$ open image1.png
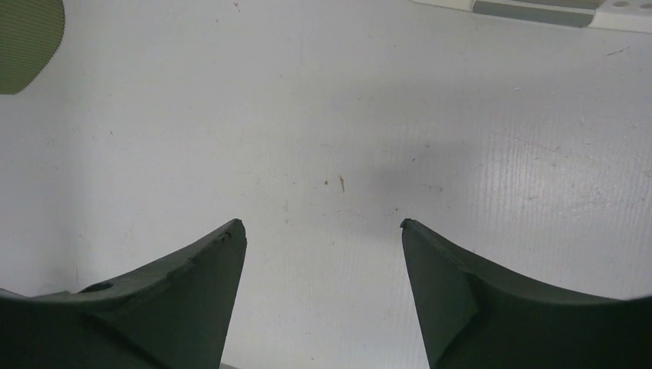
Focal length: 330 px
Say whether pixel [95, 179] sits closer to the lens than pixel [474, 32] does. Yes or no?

no

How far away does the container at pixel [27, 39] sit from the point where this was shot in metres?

0.417

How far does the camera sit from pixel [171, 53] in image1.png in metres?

0.381

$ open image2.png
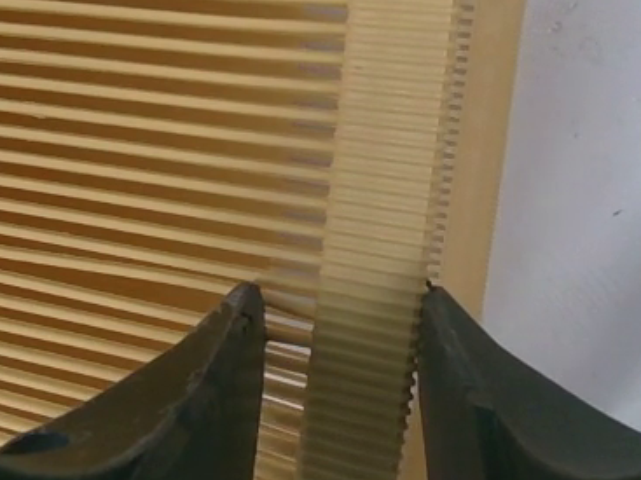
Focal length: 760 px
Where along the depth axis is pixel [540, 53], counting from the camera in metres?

0.334

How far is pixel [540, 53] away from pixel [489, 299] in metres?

0.115

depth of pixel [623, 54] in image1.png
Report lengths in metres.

0.242

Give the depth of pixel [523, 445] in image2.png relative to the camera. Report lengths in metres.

0.074

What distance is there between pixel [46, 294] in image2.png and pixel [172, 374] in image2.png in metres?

0.078

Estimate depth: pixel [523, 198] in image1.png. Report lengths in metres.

0.271

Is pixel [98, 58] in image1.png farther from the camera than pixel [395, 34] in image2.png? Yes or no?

yes

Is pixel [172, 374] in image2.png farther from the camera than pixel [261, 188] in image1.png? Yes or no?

no

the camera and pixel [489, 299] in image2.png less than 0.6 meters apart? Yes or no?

yes

